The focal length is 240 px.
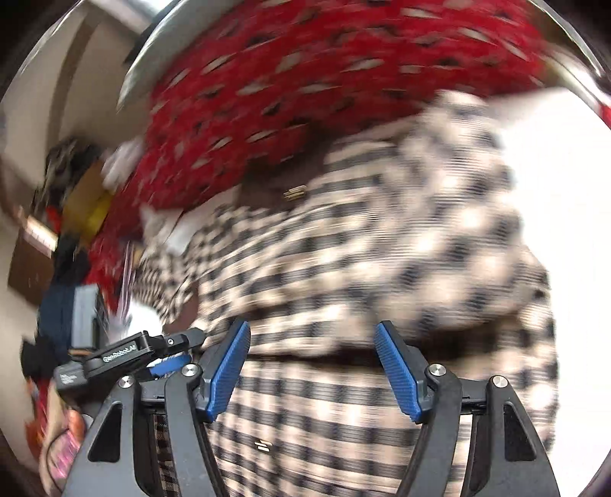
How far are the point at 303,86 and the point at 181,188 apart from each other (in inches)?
17.61

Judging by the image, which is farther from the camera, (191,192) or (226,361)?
(191,192)

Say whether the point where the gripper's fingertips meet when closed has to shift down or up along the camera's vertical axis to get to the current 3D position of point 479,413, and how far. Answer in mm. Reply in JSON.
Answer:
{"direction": "down", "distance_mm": 22}

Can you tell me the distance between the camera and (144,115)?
1.202 feet

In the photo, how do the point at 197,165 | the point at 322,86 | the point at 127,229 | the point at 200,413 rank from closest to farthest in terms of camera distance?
1. the point at 200,413
2. the point at 322,86
3. the point at 197,165
4. the point at 127,229

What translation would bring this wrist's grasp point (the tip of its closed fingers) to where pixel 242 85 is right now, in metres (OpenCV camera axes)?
(-0.124, -0.363, 0.207)

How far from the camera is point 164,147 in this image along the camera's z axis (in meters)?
0.461

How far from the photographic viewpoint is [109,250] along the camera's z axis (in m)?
0.789

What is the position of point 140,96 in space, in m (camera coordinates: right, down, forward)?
(-0.369, -0.360, 0.318)

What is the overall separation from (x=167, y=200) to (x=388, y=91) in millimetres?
668

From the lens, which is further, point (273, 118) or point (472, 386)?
point (273, 118)

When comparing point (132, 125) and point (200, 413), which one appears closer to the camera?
point (200, 413)

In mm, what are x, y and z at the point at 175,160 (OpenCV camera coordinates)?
(-343, -258, 498)

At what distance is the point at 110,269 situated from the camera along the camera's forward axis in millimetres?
780

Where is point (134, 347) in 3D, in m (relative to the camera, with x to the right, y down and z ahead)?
(-0.211, 0.105, 0.214)

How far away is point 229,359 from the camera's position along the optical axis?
0.091 metres

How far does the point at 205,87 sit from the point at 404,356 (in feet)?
1.689

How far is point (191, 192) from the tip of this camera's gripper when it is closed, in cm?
61.9

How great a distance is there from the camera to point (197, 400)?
64mm

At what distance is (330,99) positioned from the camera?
0.353 meters

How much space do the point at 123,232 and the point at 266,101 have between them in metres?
0.895

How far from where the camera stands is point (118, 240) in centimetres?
81.3

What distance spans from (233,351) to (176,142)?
0.558 metres

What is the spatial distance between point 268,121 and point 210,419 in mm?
481

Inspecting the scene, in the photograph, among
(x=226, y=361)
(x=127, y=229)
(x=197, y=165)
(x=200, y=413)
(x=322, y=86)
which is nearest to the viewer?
(x=200, y=413)

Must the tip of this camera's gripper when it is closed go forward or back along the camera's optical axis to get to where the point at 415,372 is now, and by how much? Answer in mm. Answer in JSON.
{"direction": "back", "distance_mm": 54}

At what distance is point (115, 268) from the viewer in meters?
0.791
